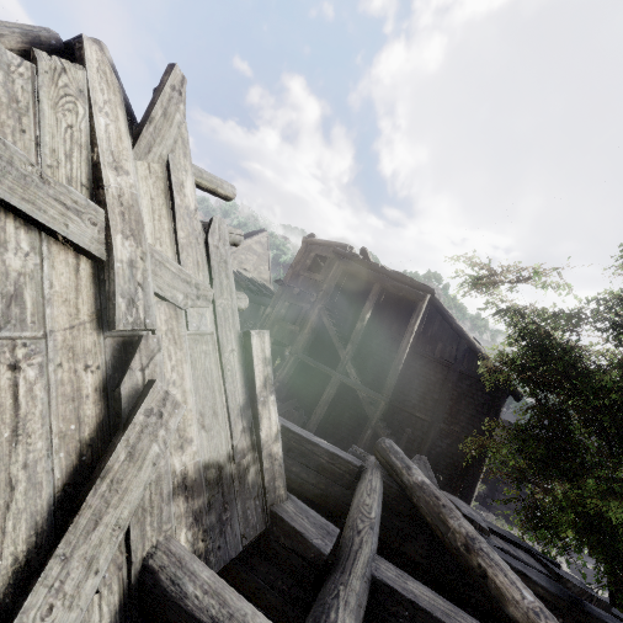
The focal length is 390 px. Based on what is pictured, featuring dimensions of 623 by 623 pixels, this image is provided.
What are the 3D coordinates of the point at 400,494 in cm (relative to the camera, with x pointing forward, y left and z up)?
(634, -142, -286)

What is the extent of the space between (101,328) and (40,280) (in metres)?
0.51

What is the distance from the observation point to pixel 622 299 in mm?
10014

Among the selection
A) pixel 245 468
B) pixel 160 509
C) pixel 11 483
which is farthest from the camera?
pixel 245 468

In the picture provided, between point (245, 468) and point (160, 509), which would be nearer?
point (160, 509)

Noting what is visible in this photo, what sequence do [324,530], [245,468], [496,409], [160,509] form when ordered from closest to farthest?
[160,509], [245,468], [324,530], [496,409]

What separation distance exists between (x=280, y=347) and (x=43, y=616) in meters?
21.6

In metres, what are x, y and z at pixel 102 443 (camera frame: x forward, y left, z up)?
(2.77, 1.39, -0.88)

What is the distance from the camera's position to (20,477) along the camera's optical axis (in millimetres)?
2319

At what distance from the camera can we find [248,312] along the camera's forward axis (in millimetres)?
28751

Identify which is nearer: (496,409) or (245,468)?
(245,468)

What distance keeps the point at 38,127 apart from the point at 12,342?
5.04ft

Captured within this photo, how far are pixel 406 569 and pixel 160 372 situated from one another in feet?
17.9

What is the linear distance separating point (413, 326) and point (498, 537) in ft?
38.6

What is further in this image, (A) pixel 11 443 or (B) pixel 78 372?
(B) pixel 78 372

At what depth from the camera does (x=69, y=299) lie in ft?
9.02

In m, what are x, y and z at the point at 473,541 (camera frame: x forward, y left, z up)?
(5.00, -2.02, -2.83)

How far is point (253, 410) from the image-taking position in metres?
4.27

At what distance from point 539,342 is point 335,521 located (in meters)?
7.47

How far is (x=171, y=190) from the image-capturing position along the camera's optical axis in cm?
381

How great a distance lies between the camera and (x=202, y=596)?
274 cm

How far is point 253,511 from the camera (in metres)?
3.97

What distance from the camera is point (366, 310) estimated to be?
741 inches
